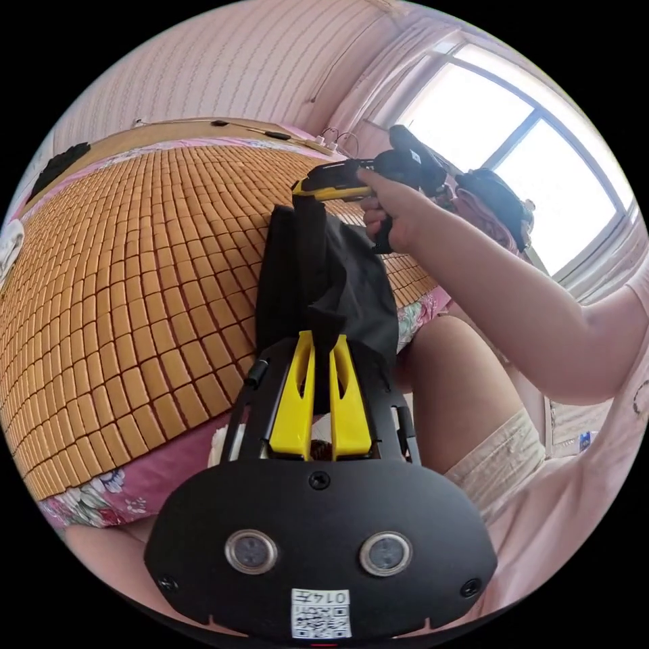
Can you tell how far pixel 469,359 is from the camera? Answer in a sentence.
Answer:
Looking through the camera, pixel 469,359 is about 299 millimetres away.
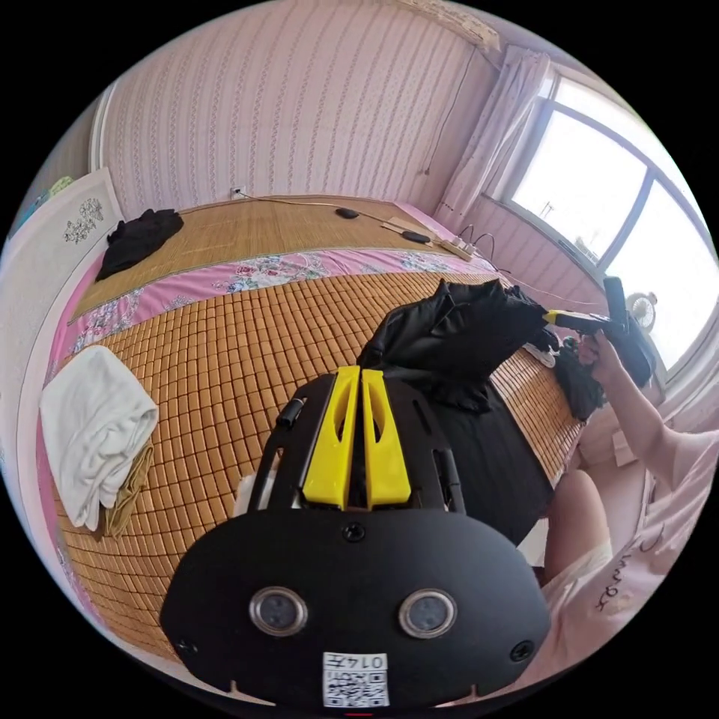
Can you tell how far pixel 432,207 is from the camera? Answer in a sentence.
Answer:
Looking through the camera, pixel 432,207 is about 1775 millimetres away.
